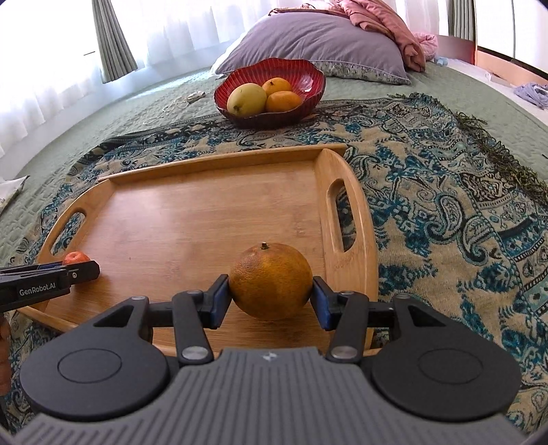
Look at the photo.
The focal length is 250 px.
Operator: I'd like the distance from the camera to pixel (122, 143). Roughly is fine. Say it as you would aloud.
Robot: Five hundred ten millimetres
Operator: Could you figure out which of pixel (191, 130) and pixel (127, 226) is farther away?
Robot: Pixel (191, 130)
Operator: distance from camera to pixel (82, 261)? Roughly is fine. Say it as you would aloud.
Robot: Two hundred one millimetres
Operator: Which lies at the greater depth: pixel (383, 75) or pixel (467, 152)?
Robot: Pixel (383, 75)
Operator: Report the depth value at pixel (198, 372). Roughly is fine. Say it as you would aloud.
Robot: Forty-nine millimetres
